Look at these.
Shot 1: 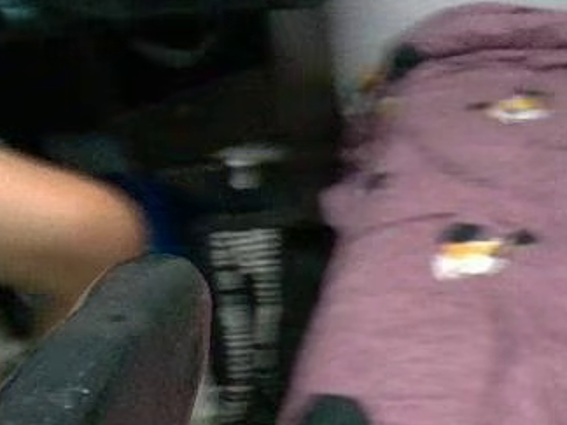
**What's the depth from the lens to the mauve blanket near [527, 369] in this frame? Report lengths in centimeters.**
60.2 cm.

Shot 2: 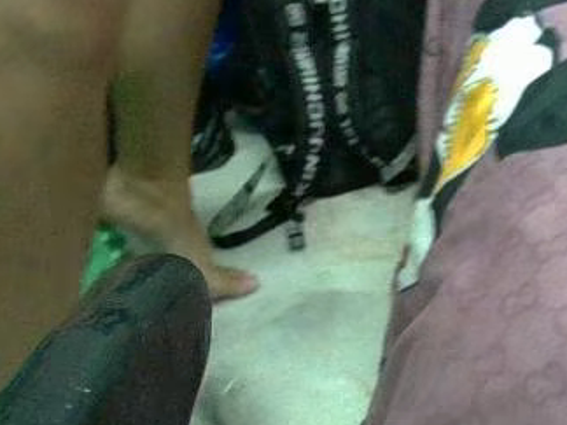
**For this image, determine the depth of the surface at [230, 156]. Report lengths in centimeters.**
125.4 cm.

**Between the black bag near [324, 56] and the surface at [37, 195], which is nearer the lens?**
The surface at [37, 195].

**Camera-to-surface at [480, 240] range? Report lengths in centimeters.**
28.6 cm.

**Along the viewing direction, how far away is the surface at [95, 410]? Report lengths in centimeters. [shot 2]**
6.7 cm.

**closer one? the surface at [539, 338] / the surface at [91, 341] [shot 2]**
The surface at [91, 341].

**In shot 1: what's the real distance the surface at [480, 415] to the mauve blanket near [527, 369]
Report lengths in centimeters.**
6.6 cm.

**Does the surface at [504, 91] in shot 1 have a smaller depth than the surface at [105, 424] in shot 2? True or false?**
False.

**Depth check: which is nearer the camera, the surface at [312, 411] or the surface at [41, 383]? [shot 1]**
The surface at [41, 383].

